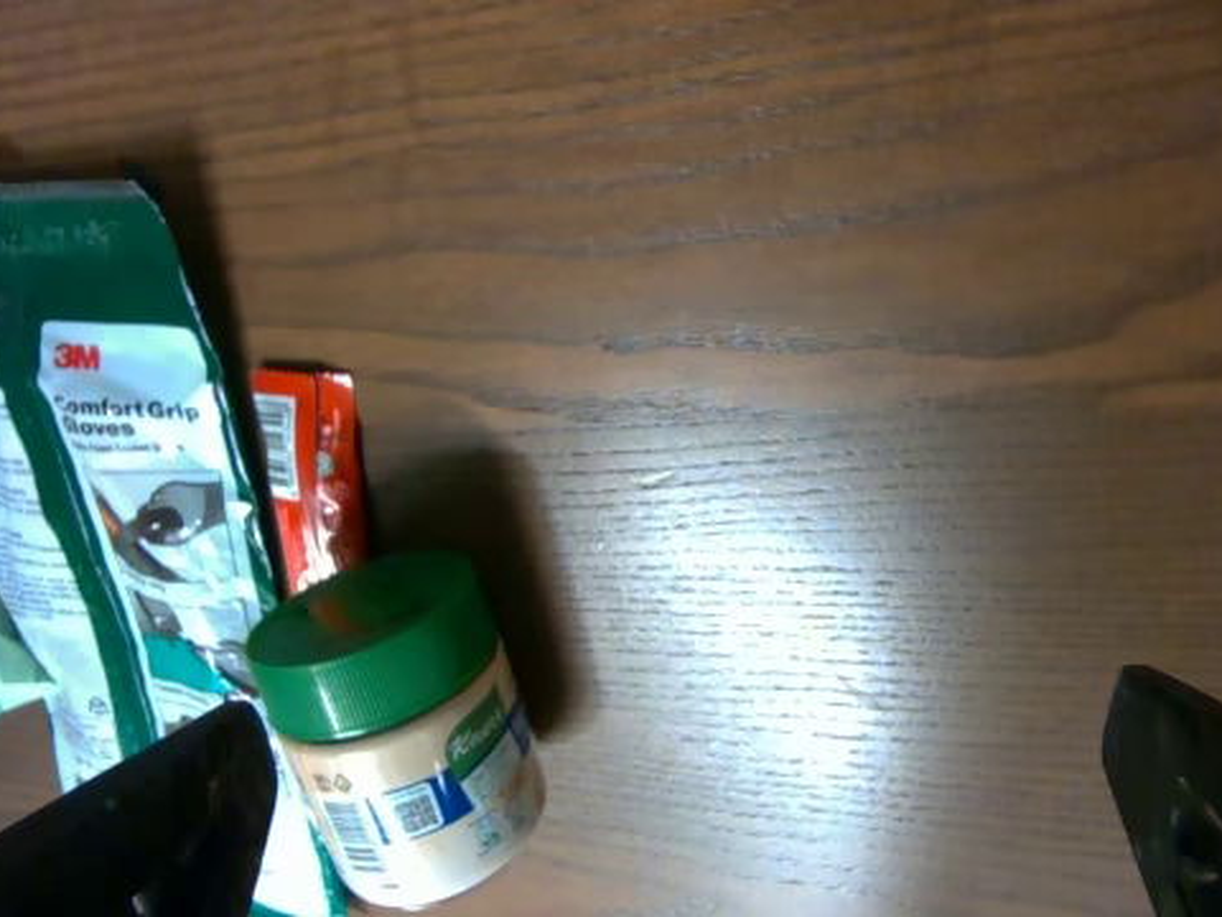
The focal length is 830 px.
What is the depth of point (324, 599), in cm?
23.9
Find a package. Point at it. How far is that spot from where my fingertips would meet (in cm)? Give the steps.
Where the fingertips would meet: at (665, 758), depth: about 9.5 cm
Package: at (304, 398), depth: about 25.3 cm
Ahead = object depth - fingertip depth = 25.3 - 9.5 = 15.8 cm
Right of the fingertips: about -11.1 cm
Down from the fingertips: about -5.2 cm
Total distance = sqrt(ahead^2 + right^2 + down^2) = sqrt(15.8^2 + (-11.1)^2 + (-5.2)^2) = 20.0 cm
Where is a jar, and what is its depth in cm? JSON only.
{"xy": [378, 653], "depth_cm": 21.1}
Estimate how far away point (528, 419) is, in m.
0.238
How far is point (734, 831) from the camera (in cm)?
27.6
